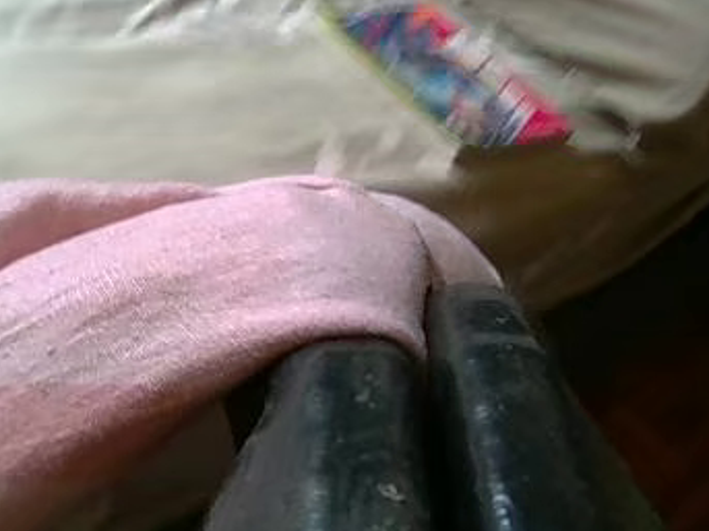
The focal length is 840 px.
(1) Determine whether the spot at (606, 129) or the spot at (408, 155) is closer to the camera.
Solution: spot at (408, 155)
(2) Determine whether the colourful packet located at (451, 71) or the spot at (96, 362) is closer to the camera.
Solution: spot at (96, 362)
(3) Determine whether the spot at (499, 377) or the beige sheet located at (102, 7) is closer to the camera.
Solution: spot at (499, 377)
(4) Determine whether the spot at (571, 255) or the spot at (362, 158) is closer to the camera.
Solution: spot at (362, 158)
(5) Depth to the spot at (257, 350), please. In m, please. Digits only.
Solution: 0.070
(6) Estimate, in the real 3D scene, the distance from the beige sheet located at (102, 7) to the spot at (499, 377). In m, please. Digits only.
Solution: 0.691
